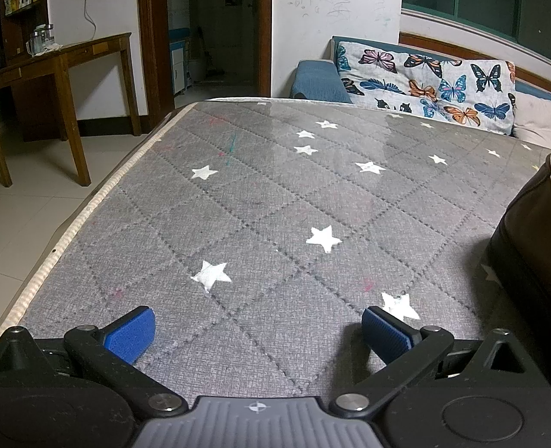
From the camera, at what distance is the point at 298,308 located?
0.538 feet

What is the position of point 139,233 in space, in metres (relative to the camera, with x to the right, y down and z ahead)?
(-0.094, 0.007, 0.209)

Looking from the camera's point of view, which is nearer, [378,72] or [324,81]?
[324,81]

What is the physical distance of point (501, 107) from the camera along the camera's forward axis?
148.0 cm

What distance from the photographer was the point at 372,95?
149.1 centimetres

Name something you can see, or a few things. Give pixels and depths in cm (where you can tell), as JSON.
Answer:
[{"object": "glass jug", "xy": [39, 40]}, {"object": "wooden side table", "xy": [59, 62], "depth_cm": 114.3}, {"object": "grey quilted tablecloth", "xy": [258, 204], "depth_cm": 24.2}, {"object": "brown leather shoe", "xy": [547, 256]}]

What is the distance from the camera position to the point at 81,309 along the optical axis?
15.3 centimetres

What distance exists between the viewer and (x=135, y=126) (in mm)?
2140

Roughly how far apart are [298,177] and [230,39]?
150.63 inches

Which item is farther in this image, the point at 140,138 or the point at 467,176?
the point at 140,138

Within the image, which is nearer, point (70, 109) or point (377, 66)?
point (70, 109)

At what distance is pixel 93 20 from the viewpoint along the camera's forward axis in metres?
1.66

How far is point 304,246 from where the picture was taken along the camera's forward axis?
20.4 cm

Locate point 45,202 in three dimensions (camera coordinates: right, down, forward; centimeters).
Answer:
(-131.7, -13.4, 149.6)

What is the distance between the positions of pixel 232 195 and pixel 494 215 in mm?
236

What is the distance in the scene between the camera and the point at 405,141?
367mm

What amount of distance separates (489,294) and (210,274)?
178 mm

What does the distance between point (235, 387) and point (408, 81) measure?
1.79 m
